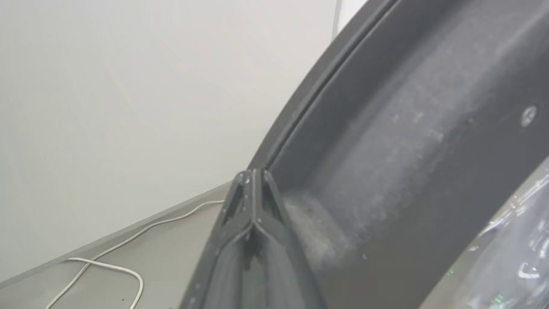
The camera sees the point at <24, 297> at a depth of 27.8 inches.
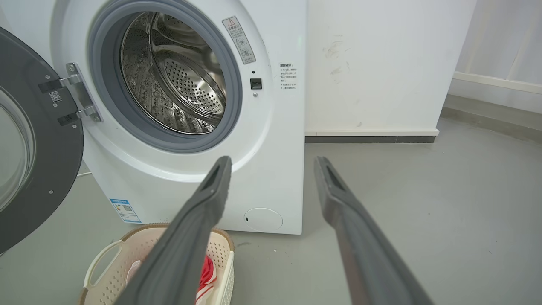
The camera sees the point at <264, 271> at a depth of 23.6 inches.
